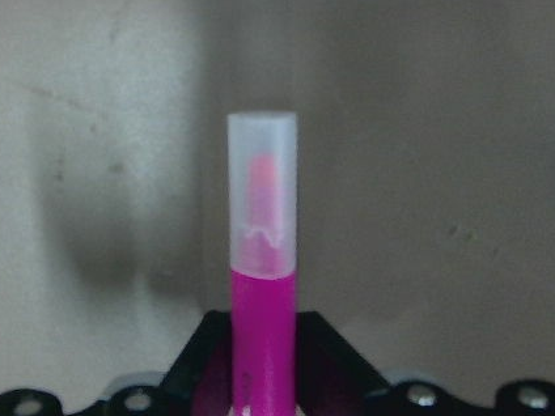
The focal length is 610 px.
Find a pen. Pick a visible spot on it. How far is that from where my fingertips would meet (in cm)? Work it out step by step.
Where the fingertips would meet: at (261, 344), depth ~ 16.0 cm
Pen: at (263, 283), depth ~ 13.6 cm
Forward = object depth - fingertip depth = 13.6 - 16.0 = -2.4 cm
Right of the fingertips ~ -0.1 cm
Down from the fingertips ~ -2.2 cm
Total distance = sqrt(forward**2 + right**2 + down**2) = sqrt((-2.4)**2 + (-0.1)**2 + (-2.2)**2) = 3.3 cm
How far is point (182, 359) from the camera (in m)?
0.121
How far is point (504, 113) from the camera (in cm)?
15.4
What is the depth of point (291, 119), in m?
0.142
